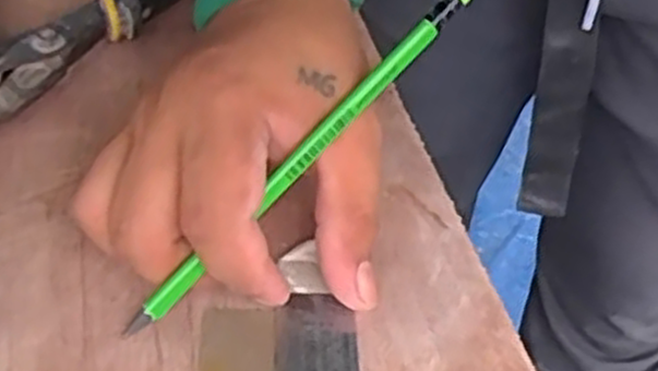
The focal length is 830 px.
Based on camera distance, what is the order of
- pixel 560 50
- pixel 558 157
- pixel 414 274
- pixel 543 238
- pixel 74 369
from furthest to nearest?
1. pixel 543 238
2. pixel 558 157
3. pixel 560 50
4. pixel 414 274
5. pixel 74 369

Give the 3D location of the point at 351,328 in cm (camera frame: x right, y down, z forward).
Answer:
(0.8, 5.0, 29.4)

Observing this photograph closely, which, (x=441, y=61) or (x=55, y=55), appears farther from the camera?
(x=441, y=61)

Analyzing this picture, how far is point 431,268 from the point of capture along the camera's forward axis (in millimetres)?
319

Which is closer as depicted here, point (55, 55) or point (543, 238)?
point (55, 55)

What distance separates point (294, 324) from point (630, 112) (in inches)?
12.04

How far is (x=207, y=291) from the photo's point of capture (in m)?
0.296

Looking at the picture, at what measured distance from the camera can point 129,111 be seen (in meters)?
0.368

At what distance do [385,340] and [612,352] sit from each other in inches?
15.77

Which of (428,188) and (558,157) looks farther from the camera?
(558,157)

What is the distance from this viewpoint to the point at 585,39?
0.474 metres

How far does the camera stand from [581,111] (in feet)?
1.689

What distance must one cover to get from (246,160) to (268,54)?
1.65 inches

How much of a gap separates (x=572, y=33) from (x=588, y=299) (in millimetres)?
233

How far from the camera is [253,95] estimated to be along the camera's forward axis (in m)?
0.274

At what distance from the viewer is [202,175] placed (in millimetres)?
261

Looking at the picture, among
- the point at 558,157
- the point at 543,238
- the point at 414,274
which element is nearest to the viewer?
the point at 414,274

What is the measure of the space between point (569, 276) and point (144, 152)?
0.440 metres

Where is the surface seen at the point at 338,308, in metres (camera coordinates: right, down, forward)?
(0.004, 0.044, 0.297)

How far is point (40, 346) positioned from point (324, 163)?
11.2 cm

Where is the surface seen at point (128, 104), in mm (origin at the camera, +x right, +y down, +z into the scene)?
(-89, -36, 372)

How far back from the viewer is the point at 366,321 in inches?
11.63

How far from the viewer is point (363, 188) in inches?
11.61
